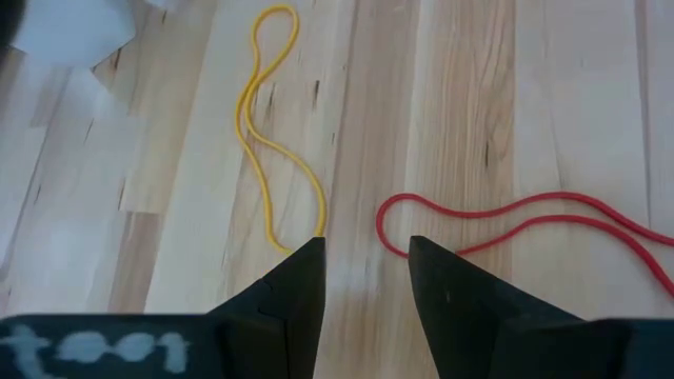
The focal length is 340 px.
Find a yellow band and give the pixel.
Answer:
(279, 147)

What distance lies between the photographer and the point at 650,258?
116 mm

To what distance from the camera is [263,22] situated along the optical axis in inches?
8.04

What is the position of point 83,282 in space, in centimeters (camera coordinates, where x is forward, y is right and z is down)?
(20.0, -15.2, 5.3)

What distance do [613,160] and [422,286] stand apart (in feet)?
0.312

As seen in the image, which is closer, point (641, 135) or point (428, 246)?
point (428, 246)

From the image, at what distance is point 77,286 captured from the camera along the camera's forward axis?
0.201m

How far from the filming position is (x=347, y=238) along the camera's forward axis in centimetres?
15.4

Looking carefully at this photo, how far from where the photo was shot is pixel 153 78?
0.225 m

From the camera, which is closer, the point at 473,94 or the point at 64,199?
the point at 473,94

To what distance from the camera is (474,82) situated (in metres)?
0.153

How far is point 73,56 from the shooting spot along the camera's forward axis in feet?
0.759

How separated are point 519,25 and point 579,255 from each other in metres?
0.102

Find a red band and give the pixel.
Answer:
[506,223]

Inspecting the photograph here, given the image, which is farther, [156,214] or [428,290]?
[156,214]

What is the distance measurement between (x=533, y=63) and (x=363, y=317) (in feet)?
0.429

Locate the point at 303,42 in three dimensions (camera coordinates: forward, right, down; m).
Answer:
(0.190, -0.020, -0.084)

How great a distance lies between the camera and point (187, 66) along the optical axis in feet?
0.709

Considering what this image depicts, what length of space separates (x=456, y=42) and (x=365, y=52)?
0.044m
